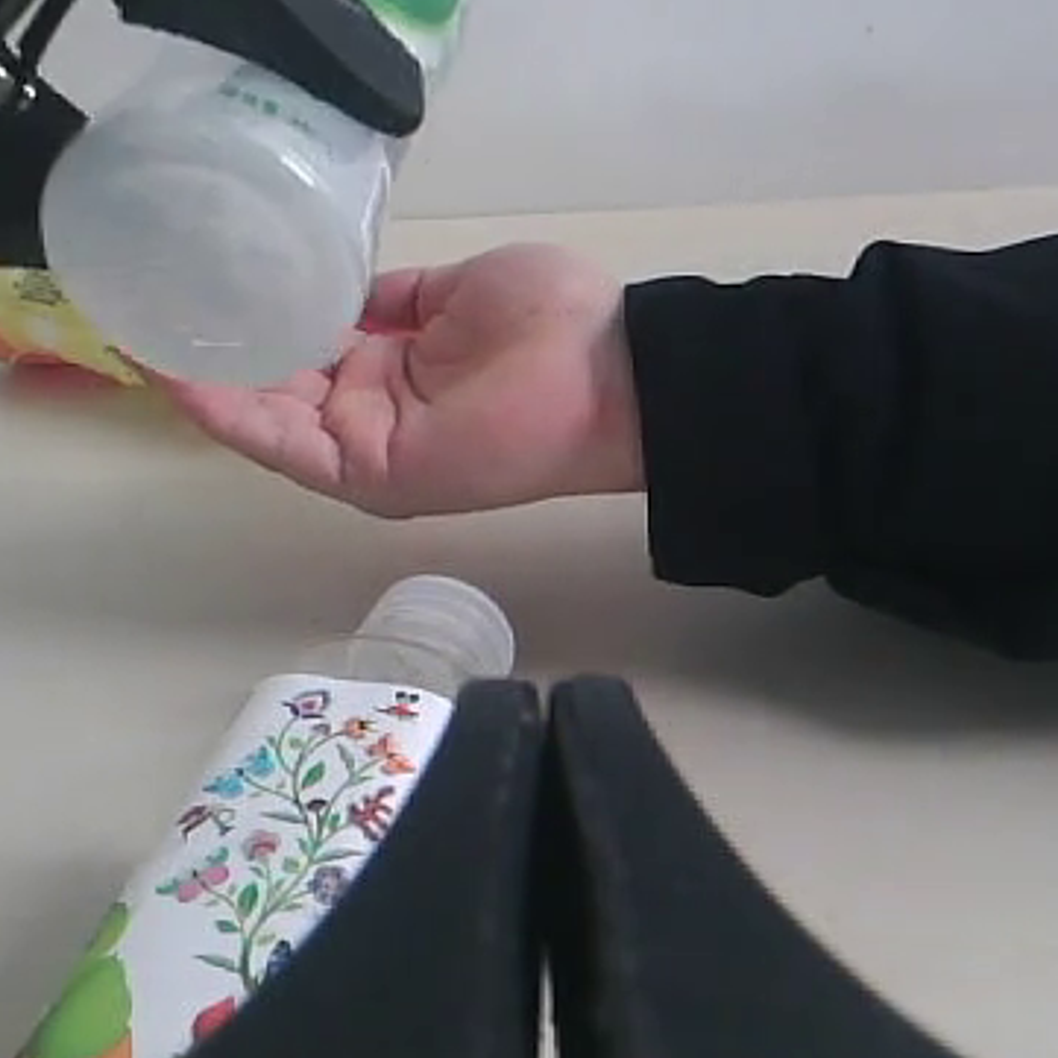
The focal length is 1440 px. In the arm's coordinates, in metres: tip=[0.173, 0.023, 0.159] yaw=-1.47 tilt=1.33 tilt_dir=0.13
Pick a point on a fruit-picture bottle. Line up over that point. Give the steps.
Fruit-picture bottle: at (268, 866)
Spot straight below the gripper: below the picture
Error right in the picture ≈ -0.060 m
Error up in the picture ≈ 0.100 m
Picture right, in the arm's axes = (cos(yaw), sin(yaw)) = (cos(-1.47), sin(-1.47)) = (0.101, -0.995)
Picture up, in the arm's axes = (-sin(yaw), cos(yaw)) = (0.995, 0.101)
Move = error right × picture right + error up × picture up = -0.060 × (0.101, -0.995) + 0.100 × (0.995, 0.101) = (0.093, 0.070) m
Target = tip + move = (0.173, 0.023) + (0.093, 0.070) = (0.266, 0.093) m
Length of the move = √(0.093² + 0.070²) = 0.116 m
Lined up before the move (within 0.02 m)? 0.116 ≥ 0.02, so no
